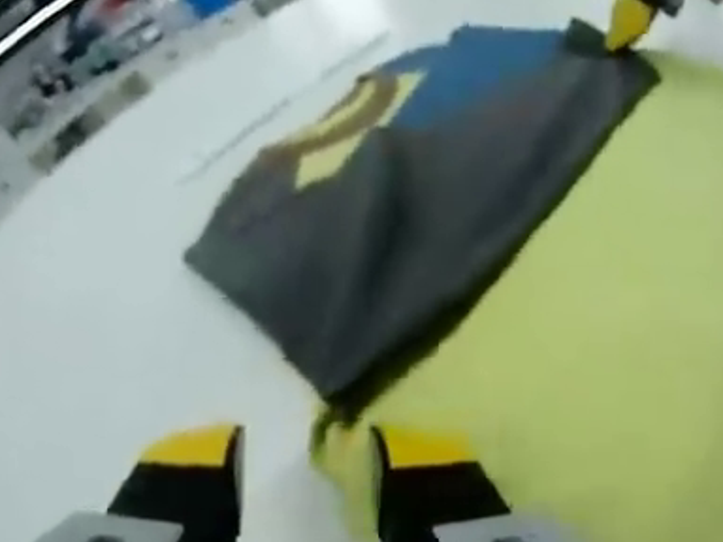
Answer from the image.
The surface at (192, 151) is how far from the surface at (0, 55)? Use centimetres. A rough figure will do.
631
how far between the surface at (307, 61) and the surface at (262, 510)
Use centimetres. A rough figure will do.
47
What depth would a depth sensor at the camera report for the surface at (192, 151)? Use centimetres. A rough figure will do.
37
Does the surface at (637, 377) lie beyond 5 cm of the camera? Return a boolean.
true
